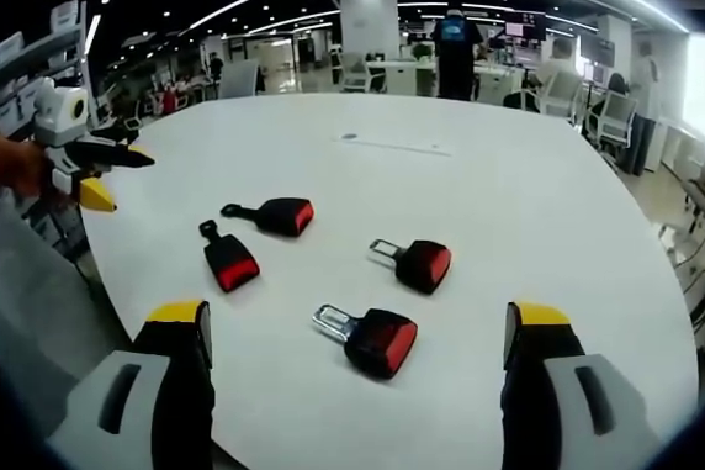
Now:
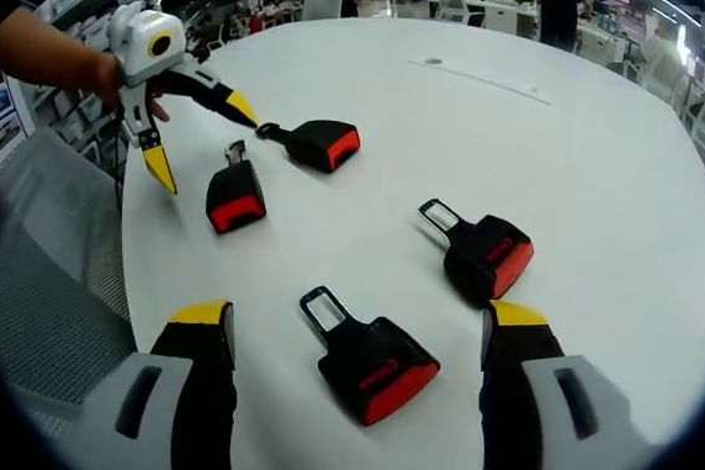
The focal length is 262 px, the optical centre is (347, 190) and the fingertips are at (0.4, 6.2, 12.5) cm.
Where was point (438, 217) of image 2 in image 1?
[384, 249]
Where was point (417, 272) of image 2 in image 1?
[380, 284]
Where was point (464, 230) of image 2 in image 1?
[402, 252]
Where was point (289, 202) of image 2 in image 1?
[271, 261]
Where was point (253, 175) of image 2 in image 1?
[241, 244]
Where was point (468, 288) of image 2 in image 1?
[416, 283]
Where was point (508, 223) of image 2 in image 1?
[430, 242]
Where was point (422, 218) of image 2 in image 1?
[373, 253]
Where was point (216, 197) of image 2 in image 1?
[218, 265]
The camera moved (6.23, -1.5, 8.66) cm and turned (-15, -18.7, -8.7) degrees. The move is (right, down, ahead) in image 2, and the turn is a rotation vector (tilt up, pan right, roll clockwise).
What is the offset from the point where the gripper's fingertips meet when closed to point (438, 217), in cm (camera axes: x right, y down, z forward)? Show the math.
Match in image 1: (384, 249)
Lens distortion: too large to triangulate
Estimated depth ≈ 19.5 cm
Right of the camera ≈ 7.1 cm
Down from the camera ≈ 2.1 cm
From the fingertips = (right, down, depth) - fingertips = (7.1, 2.1, 19.5) - (0.4, 6.2, 12.5) = (6.7, -4.1, 7.0) cm
Between the fingers? no
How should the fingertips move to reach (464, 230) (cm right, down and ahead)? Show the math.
Match in image 1: (402, 252)
Lens distortion: too large to triangulate
Estimated depth ≈ 16.5 cm
Right of the camera ≈ 8.0 cm
Down from the camera ≈ 2.7 cm
From the fingertips = (right, down, depth) - fingertips = (8.0, 2.7, 16.5) - (0.4, 6.2, 12.5) = (7.6, -3.5, 4.0) cm
Between the fingers? no
